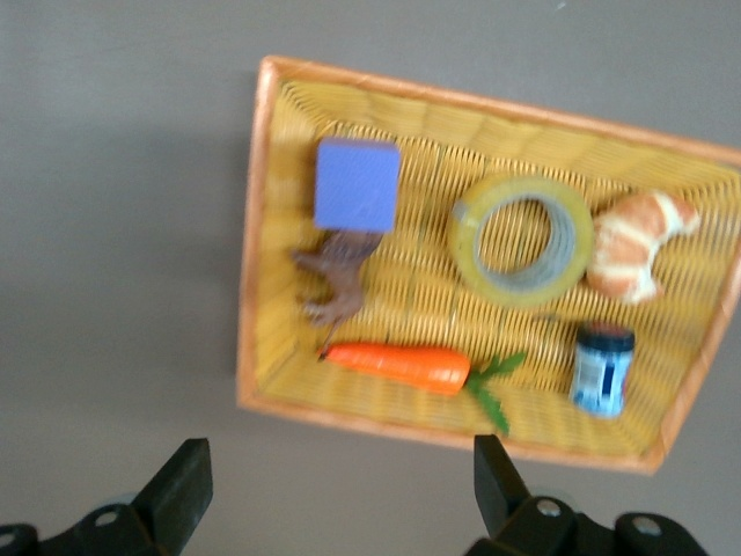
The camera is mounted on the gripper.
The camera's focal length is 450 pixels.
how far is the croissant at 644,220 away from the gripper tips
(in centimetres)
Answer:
32.0
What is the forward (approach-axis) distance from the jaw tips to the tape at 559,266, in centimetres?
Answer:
20.9
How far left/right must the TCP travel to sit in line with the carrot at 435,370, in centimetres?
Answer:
7.1 right
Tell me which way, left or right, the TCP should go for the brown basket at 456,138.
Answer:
right
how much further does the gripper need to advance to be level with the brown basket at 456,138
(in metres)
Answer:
0.219
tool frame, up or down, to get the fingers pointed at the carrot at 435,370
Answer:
down
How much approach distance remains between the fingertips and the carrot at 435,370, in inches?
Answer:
9.5
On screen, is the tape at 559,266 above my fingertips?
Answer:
yes
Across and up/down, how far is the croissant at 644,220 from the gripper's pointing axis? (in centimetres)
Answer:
23.2 right, 8.4 up
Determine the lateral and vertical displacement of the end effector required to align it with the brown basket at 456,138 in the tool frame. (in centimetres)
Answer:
8.1 right, 15.1 up
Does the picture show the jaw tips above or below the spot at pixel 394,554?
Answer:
above
